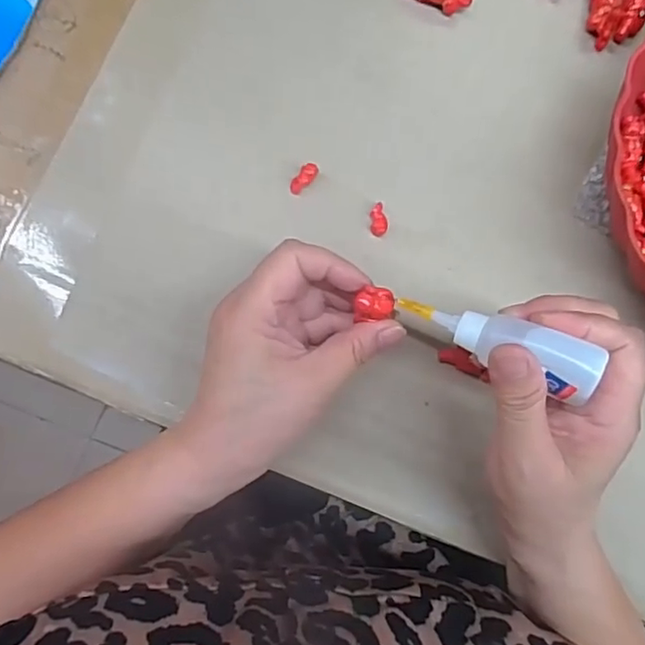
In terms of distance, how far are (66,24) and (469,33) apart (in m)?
0.23

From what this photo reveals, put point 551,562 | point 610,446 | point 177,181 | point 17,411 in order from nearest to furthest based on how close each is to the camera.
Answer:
1. point 610,446
2. point 551,562
3. point 177,181
4. point 17,411

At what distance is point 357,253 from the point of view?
1.099 feet

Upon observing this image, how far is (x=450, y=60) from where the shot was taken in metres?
0.35

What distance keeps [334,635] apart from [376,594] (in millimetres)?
31

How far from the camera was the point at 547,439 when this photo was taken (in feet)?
0.79

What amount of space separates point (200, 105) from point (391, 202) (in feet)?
0.39

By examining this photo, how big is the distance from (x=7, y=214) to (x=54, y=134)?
0.05m

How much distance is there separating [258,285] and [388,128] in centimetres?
14.4

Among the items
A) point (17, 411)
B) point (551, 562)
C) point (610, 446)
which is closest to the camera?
point (610, 446)

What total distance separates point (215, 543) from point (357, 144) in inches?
11.85

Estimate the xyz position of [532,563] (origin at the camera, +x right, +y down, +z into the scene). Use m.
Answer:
(0.100, 0.115, 0.272)

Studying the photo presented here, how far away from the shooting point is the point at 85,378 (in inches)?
12.15

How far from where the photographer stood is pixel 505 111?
350 mm

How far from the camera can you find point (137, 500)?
271mm

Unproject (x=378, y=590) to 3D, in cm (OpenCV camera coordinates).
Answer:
(2.4, 11.4, 24.6)

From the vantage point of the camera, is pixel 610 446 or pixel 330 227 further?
pixel 330 227

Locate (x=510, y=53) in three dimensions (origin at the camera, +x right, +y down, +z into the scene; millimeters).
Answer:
(115, -164, 359)

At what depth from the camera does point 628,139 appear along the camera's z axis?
0.34m

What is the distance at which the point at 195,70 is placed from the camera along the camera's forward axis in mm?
338

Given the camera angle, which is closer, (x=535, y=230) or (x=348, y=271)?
(x=348, y=271)

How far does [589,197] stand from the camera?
350 mm

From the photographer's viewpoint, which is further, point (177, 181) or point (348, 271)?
point (177, 181)
